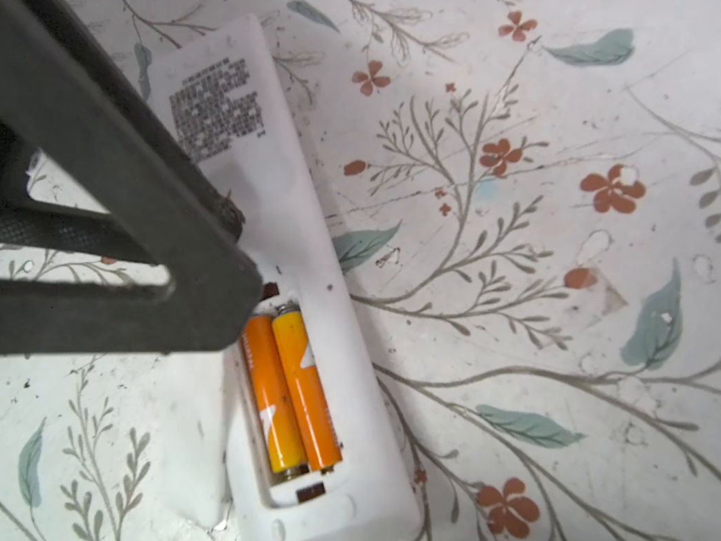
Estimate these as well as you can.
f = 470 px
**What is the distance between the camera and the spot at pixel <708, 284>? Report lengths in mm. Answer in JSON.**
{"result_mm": 138}

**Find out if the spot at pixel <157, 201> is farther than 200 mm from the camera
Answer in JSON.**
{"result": false}

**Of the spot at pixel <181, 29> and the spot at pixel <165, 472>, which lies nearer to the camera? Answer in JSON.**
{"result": "spot at pixel <165, 472>"}

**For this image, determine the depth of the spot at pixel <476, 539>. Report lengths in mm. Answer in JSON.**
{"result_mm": 126}

